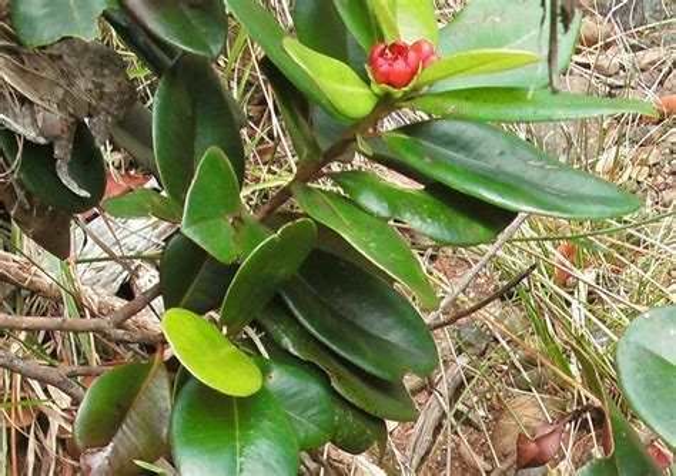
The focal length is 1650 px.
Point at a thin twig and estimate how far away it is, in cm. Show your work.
Pixel: (478, 267)
Opposite edges: (429, 321), (525, 214)
Span in pixels = sqrt((525 - 429)^2 + (321 - 214)^2) = 144 px
Physical span ≈ 6.8 cm
Distance = focal length * physical span / span in pixels = 1650 * 6.8 / 144 = 77.9 cm
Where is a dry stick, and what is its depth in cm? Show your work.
Pixel: (484, 301)
Opposite edges: (432, 329), (535, 267)
Span in pixels = sqrt((535 - 432)^2 + (329 - 267)^2) = 120 px
Physical span ≈ 5.0 cm
Distance = focal length * physical span / span in pixels = 1650 * 5.0 / 120 = 68.8 cm
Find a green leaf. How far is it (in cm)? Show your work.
Pixel: (505, 171)
Opposite edges: (385, 134), (636, 208)
Span in pixels = sqrt((636 - 385)^2 + (208 - 134)^2) = 262 px
Physical span ≈ 8.8 cm
Distance = focal length * physical span / span in pixels = 1650 * 8.8 / 262 = 55.4 cm
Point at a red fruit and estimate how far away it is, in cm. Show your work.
Pixel: (400, 61)
Opposite edges: (371, 70), (434, 52)
Span in pixels = sqrt((434 - 371)^2 + (70 - 52)^2) = 66 px
Physical span ≈ 2.2 cm
Distance = focal length * physical span / span in pixels = 1650 * 2.2 / 66 = 55.0 cm
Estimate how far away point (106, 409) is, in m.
0.575
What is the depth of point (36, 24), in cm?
55.9
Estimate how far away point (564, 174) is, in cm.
55.8
